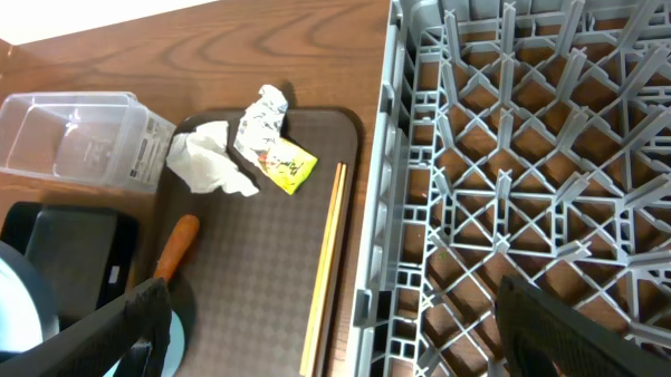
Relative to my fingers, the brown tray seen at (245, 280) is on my left.
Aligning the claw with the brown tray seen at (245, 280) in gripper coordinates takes 11.6 cm left and 23.6 cm down.
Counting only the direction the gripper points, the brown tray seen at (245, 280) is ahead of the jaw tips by 28.1 cm.
